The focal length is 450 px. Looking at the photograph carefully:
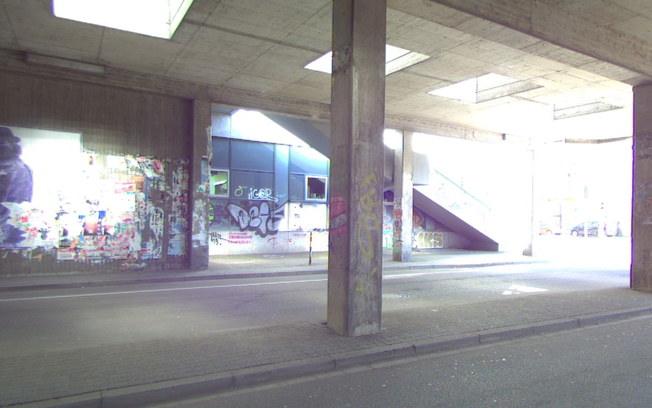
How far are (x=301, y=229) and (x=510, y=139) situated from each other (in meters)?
9.34

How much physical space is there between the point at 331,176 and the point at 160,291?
5048 mm

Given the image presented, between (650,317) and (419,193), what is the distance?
41.3 ft

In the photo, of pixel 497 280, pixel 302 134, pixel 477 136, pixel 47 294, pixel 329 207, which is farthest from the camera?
pixel 477 136

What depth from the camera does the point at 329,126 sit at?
5534mm

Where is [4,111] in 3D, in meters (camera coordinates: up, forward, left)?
(2.00, 10.66, 7.19)

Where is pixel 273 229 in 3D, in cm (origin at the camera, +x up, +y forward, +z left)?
(-96, 1748, 199)

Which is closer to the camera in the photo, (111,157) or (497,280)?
(497,280)

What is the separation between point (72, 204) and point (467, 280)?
381 inches

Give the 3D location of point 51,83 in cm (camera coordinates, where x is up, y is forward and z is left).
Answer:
(270, 1111, 642)

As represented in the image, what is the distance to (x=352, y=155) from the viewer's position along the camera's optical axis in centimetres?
525

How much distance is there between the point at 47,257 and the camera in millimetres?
11017

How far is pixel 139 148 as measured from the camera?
39.5 ft

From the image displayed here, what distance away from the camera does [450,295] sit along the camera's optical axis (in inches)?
329

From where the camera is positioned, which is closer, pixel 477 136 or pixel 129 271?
pixel 129 271

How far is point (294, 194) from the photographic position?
1790 cm

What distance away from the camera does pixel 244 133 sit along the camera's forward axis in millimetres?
16874

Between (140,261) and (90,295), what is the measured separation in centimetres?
350

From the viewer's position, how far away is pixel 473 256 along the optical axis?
55.6 ft

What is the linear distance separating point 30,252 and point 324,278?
28.4 feet

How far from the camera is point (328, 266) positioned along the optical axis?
5.49 meters

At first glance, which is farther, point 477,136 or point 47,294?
point 477,136

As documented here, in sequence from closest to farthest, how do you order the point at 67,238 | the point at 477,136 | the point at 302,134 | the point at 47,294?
the point at 47,294 → the point at 67,238 → the point at 302,134 → the point at 477,136
